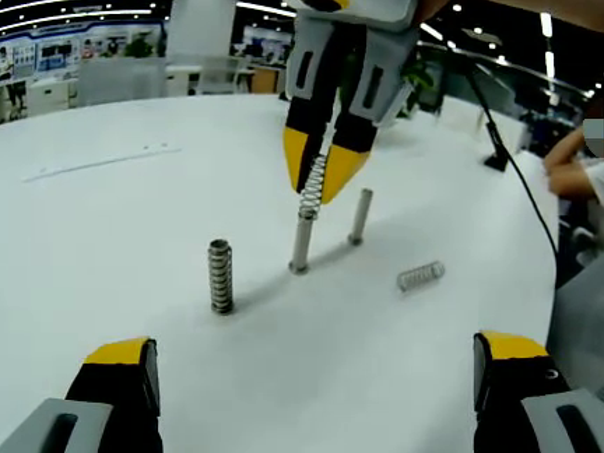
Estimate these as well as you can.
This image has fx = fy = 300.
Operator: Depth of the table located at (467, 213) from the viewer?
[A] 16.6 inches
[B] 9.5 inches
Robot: A
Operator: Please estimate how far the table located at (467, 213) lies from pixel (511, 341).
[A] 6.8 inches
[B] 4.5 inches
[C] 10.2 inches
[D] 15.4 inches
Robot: D
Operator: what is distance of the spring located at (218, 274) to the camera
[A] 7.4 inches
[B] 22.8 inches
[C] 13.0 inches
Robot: A
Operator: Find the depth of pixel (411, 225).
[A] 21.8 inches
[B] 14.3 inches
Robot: B
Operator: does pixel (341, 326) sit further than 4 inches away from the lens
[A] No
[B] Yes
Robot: B
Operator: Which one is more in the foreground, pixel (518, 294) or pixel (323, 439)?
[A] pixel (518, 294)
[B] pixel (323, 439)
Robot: B
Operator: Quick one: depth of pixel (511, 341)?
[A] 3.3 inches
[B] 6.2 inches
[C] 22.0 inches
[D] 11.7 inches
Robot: A
